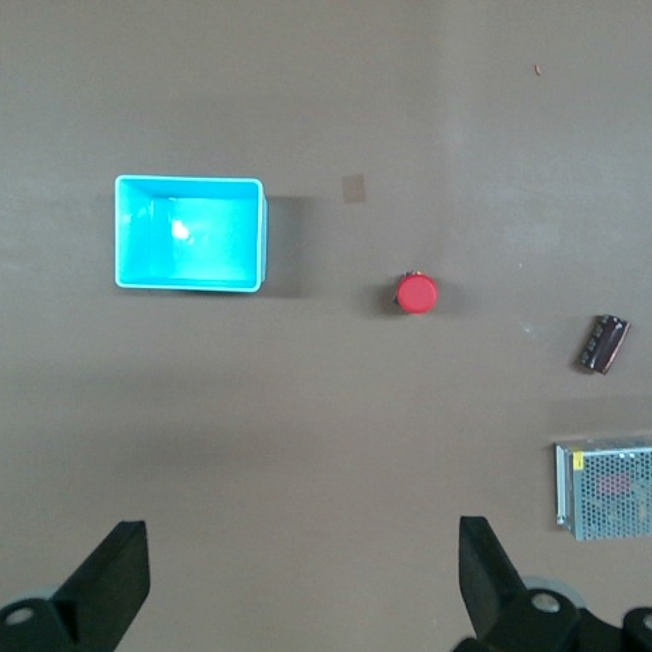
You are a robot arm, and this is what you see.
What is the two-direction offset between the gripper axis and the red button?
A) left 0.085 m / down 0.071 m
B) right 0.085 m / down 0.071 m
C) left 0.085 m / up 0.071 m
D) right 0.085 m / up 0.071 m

D) right 0.085 m / up 0.071 m

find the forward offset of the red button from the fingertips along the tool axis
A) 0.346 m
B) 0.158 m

A) 0.346 m

